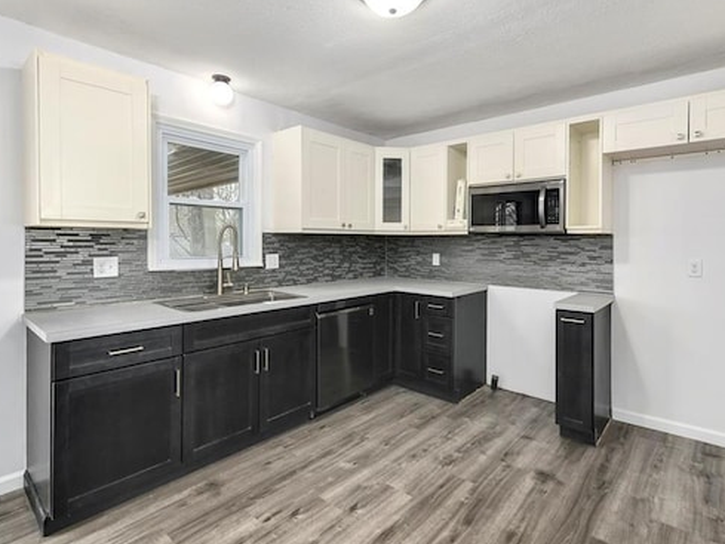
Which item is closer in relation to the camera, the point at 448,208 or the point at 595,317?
the point at 595,317

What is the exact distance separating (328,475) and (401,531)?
569mm

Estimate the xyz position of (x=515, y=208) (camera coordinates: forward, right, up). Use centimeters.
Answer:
(312, 116, 49)

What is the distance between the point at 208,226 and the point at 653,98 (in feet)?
10.6

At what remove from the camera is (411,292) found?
11.3ft

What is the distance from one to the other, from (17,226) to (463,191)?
9.67 ft

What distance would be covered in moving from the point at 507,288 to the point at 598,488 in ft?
5.50

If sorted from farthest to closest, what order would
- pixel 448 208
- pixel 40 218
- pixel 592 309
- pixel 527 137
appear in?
pixel 448 208 → pixel 527 137 → pixel 592 309 → pixel 40 218

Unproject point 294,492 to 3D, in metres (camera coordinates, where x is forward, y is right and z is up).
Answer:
(2.19, -0.34, -1.11)

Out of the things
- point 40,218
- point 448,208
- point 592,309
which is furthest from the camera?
point 448,208

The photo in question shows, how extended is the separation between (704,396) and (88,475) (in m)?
3.51

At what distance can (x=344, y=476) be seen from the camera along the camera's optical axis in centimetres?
233

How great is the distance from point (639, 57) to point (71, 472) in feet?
11.9

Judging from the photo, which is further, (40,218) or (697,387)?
(697,387)

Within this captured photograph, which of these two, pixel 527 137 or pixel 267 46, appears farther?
pixel 527 137

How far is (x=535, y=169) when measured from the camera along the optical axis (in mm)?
2980

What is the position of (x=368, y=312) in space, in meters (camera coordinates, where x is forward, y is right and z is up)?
(3.33, 0.05, -0.31)

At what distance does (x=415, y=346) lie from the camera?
11.4 ft

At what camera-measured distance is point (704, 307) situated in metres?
2.60

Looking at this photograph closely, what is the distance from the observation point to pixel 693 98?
2.31 m

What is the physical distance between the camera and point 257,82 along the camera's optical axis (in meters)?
2.91

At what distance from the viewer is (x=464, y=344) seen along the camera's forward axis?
339 cm

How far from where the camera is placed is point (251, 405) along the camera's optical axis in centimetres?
257
